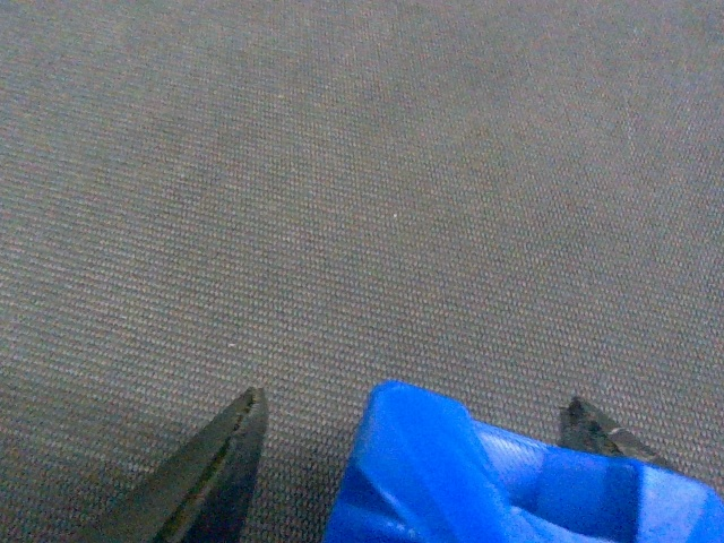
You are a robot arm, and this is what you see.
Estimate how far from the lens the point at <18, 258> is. That's 12.8cm.
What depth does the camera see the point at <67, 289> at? Somewhere near 12.6cm.
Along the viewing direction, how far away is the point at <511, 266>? Roughly 13.9cm from the viewpoint.
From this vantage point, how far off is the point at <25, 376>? The camera is 12.3cm from the point at <25, 376>.
